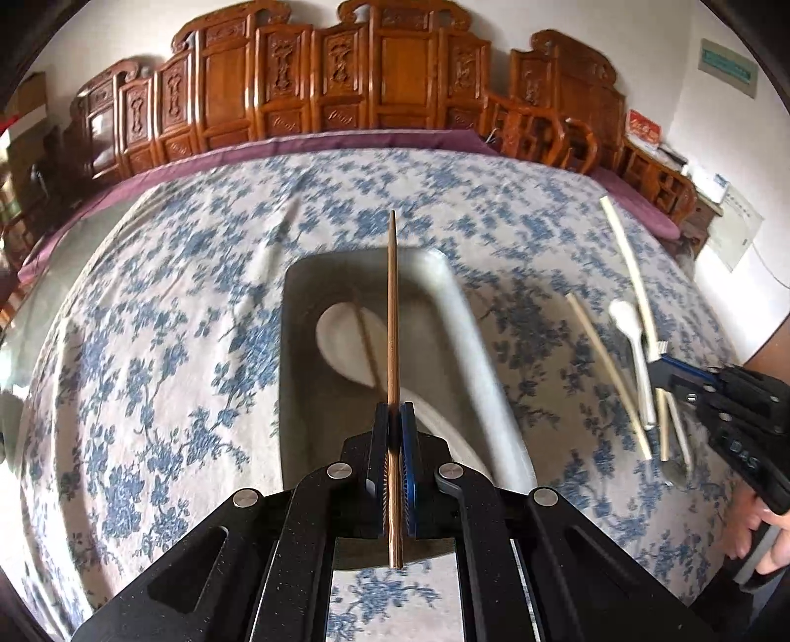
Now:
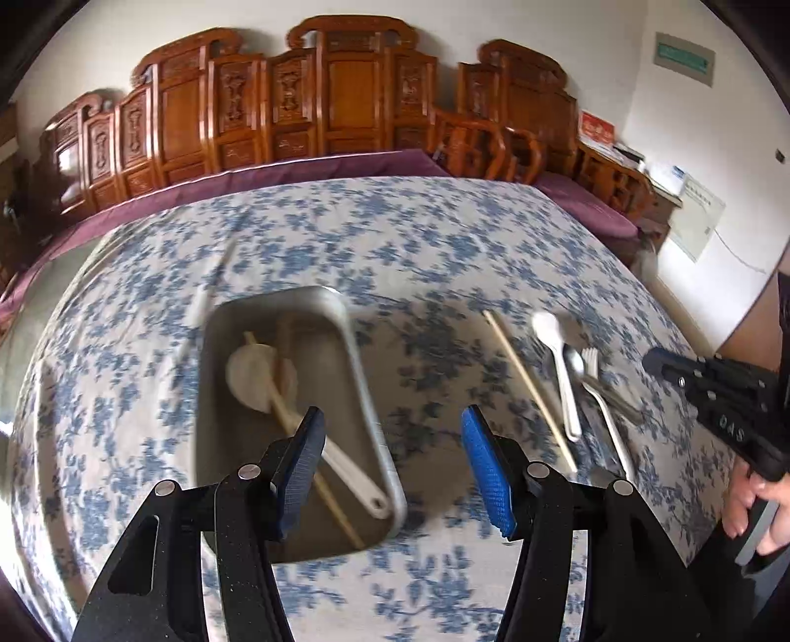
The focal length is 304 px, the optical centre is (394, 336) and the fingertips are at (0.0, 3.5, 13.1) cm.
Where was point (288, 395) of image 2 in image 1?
[385, 361]
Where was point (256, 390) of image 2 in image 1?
[348, 353]
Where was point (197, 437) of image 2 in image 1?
[278, 405]
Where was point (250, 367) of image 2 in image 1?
[340, 326]
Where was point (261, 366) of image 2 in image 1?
[354, 327]
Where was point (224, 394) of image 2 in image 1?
[307, 355]
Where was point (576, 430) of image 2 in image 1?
[651, 419]
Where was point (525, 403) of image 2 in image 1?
[608, 389]
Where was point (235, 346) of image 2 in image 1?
[320, 303]
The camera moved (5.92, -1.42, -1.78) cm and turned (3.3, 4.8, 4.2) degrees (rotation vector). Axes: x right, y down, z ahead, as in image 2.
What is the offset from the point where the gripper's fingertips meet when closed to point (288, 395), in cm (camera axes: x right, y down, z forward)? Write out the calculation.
In image 1: (385, 361)
Lens distortion: too large to triangulate
Depth ~ 22.0 cm
Right of the camera ~ -8.2 cm
Down from the camera ~ 4.6 cm
From the fingertips = (right, down, depth) - fingertips = (-8.2, 4.6, 22.0) - (0.0, 3.5, 13.1) = (-8.2, 1.1, 8.9) cm
Between the fingers? no
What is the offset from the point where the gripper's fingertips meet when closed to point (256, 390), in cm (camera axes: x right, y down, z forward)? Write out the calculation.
In image 1: (348, 353)
Lens distortion: too large to triangulate
Depth ~ 21.3 cm
Right of the camera ~ -10.6 cm
Down from the camera ~ 4.1 cm
From the fingertips = (right, down, depth) - fingertips = (-10.6, 4.1, 21.3) - (0.0, 3.5, 13.1) = (-10.6, 0.6, 8.2) cm
Between the fingers? no
